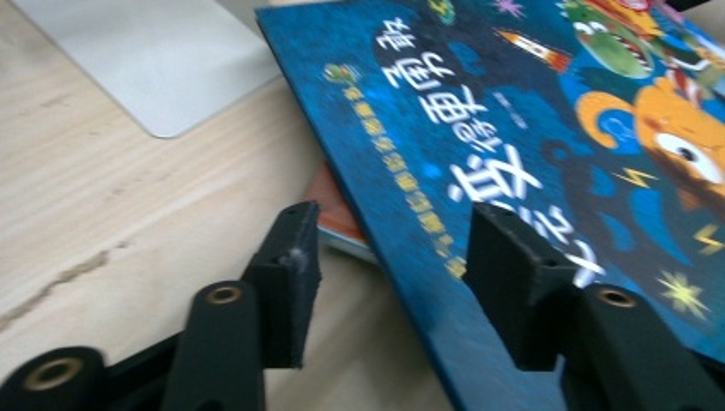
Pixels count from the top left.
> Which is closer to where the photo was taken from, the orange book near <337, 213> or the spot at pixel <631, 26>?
the orange book near <337, 213>
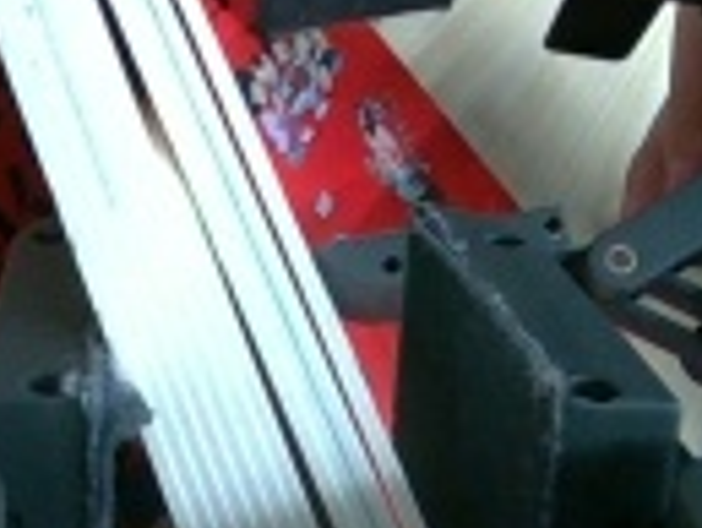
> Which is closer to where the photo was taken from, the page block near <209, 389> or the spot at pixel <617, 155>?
the page block near <209, 389>
